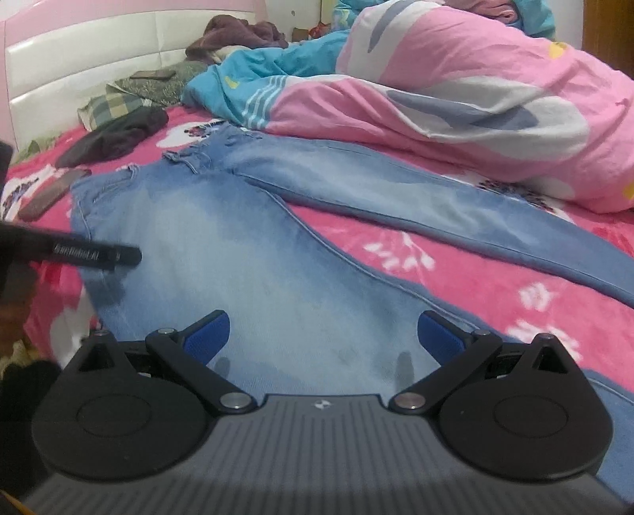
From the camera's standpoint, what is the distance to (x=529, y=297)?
0.689 ft

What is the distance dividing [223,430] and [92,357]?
56mm

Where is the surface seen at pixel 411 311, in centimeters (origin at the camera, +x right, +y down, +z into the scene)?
(6.0, 3.9, 19.5)

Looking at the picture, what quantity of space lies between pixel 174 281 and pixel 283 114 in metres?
0.409

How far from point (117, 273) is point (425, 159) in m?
0.432

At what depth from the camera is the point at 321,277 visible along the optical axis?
230mm

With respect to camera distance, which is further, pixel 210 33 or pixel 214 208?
pixel 210 33

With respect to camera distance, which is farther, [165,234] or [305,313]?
[165,234]

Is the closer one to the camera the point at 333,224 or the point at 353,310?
the point at 353,310

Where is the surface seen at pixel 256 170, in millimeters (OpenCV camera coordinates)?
(-85, -106, 360)

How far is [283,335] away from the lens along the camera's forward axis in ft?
0.619

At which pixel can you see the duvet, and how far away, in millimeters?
[456, 91], 345 millimeters

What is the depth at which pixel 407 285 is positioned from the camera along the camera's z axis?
21.1 centimetres

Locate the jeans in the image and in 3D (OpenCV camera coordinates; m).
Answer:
[238, 258], at (-0.072, 0.003, 0.243)

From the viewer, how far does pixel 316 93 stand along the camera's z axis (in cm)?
48.2

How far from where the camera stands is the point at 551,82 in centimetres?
28.9

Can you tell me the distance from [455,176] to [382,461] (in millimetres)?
425

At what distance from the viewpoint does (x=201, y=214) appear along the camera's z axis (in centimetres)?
28.5

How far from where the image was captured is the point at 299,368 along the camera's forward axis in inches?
6.64
